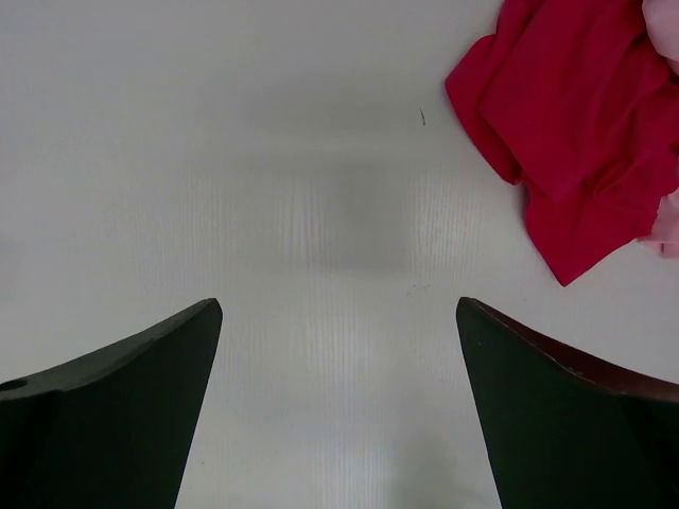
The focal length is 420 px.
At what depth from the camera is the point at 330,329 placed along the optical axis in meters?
0.382

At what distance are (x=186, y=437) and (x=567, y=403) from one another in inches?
3.96

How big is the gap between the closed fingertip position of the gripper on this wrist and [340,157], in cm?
23.1

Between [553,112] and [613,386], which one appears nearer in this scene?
[613,386]

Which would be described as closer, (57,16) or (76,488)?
(76,488)

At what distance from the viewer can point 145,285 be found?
1.269 feet

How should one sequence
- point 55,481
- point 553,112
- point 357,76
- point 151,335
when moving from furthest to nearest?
point 357,76 > point 553,112 > point 151,335 > point 55,481

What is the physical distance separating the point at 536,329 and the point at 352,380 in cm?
17.3

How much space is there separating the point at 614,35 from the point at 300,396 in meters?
0.379

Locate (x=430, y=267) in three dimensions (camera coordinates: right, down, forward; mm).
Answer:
(79, 7, 366)

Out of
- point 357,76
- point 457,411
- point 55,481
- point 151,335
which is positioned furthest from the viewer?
point 457,411

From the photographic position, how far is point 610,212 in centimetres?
33.1

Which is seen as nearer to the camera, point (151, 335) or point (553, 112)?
point (151, 335)

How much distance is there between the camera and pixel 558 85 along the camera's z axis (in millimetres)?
296

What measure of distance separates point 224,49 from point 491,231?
0.903 feet

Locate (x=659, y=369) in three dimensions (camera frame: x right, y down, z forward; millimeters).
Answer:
(285, 98, 367)

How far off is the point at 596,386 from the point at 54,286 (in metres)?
0.453

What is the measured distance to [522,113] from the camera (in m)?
0.307

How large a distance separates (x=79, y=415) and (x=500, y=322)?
102 mm

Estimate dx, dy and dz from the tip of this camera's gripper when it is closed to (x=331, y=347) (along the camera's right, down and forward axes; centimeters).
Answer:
(-0.7, 6.3, 23.5)

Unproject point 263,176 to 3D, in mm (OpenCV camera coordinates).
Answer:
(-67, -73, 362)

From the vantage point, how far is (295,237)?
36.9cm

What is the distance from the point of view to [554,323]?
14.44 inches

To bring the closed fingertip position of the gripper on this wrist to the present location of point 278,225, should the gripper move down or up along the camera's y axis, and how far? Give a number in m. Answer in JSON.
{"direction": "up", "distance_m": 0.048}

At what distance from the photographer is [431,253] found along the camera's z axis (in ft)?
1.194

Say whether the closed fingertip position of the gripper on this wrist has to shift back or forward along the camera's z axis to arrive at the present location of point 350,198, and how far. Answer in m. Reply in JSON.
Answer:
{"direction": "forward", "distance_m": 0.211}

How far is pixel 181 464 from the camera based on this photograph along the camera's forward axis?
4.62 inches
